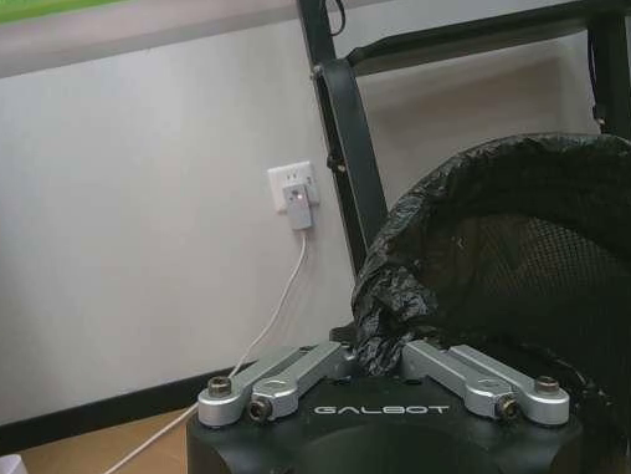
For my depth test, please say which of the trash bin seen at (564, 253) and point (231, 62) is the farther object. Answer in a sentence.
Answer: Ranking the trash bin seen at (564, 253) and point (231, 62) by depth, the farther comes out as point (231, 62).
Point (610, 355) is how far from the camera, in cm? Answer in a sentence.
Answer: Relative to the camera, point (610, 355) sits at a depth of 24.3 centimetres.
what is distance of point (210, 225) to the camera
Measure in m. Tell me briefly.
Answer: Measured from the camera, point (210, 225) is 0.941 metres away.
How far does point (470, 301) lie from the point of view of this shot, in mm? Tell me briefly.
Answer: Point (470, 301) has a depth from the camera of 256 millimetres.
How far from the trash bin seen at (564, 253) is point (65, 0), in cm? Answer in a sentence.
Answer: Between point (65, 0) and the trash bin seen at (564, 253), the distance is 90.5 centimetres.
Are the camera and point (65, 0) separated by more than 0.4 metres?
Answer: Yes.
